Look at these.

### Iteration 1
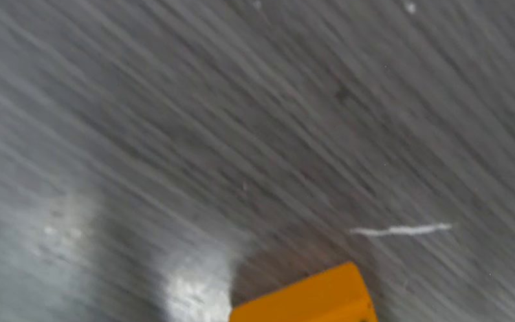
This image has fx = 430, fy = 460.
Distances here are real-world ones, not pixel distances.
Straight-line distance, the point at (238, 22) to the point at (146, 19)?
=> Roughly 1.5 centimetres.
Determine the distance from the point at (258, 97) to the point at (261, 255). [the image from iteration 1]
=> Roughly 3.2 centimetres.

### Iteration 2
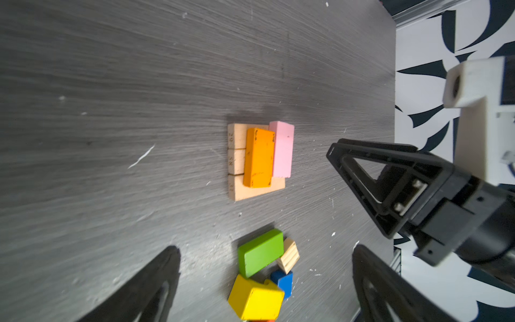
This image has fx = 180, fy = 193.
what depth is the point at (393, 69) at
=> Roughly 54.9 centimetres.
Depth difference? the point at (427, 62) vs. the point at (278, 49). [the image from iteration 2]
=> Roughly 30.1 centimetres.

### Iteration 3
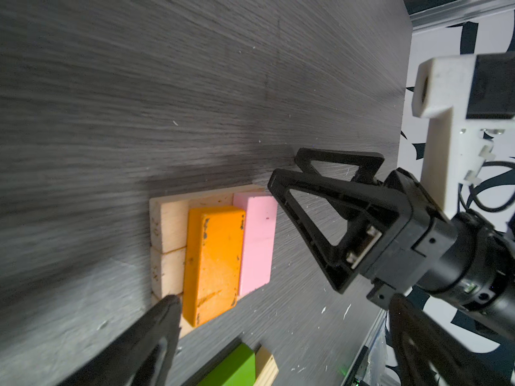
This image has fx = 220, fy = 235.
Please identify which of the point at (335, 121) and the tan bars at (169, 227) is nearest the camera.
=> The tan bars at (169, 227).

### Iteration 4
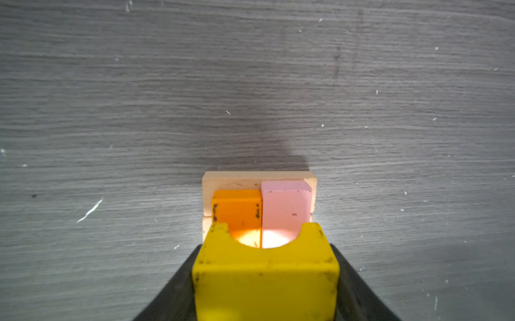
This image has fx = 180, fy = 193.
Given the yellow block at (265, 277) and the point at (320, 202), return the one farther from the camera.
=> The point at (320, 202).
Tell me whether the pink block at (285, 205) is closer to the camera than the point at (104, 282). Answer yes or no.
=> Yes.
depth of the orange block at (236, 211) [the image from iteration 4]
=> Roughly 10.3 centimetres.

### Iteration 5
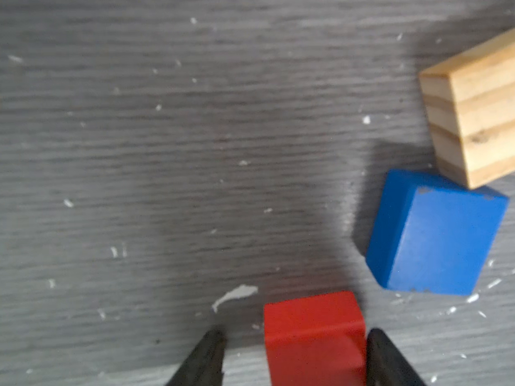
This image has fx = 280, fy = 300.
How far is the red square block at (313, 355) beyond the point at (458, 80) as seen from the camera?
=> Roughly 2.7 centimetres.
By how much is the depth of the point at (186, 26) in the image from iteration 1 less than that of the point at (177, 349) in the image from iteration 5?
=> 2.6 centimetres.

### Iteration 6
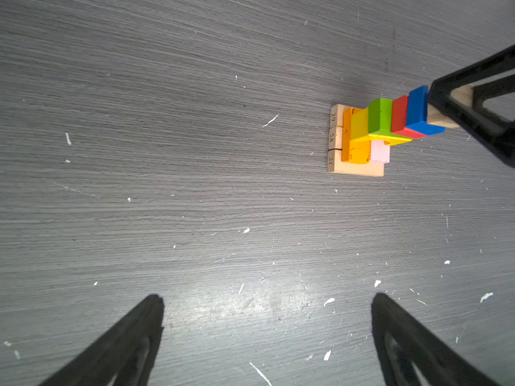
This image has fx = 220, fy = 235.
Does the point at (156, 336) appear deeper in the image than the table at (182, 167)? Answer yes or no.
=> No.
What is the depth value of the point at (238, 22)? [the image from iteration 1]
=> Roughly 7.5 centimetres.
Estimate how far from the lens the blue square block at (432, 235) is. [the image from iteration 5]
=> Roughly 7.0 centimetres.
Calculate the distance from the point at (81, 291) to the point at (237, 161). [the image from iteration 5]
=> Roughly 6.1 centimetres.
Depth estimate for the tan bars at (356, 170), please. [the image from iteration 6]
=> Roughly 25.8 centimetres.
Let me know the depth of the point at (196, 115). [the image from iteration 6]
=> Roughly 21.9 centimetres.
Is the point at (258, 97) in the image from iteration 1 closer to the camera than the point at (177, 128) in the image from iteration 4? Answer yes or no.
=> Yes.
